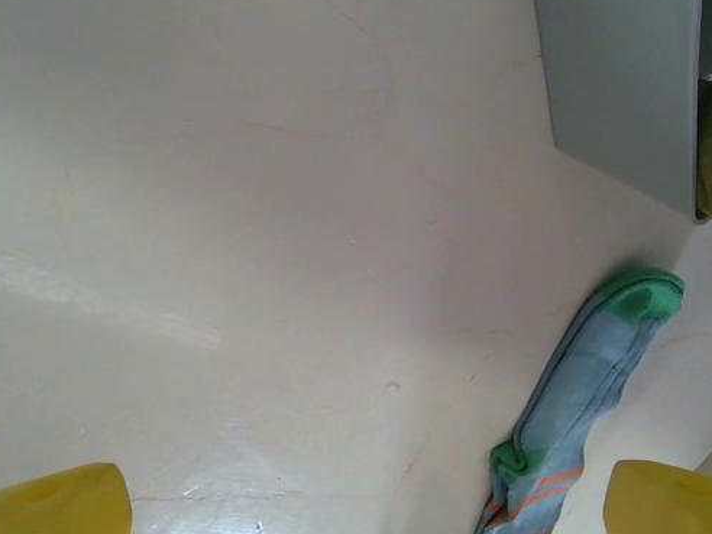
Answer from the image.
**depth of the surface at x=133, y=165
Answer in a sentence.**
The surface at x=133, y=165 sits about 19.4 centimeters away.

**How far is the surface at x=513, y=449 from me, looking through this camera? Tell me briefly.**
39.8 centimeters.

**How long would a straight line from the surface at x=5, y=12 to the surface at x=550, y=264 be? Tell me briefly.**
27.3 centimeters or so.

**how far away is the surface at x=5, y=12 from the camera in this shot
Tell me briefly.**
15.8 centimeters, roughly.

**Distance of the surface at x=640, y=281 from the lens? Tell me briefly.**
Close to 34.8 centimeters.

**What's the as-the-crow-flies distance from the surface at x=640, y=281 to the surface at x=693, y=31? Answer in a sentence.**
The distance is about 21.0 centimeters.

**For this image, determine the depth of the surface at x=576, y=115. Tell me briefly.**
24.6 centimeters from the camera.

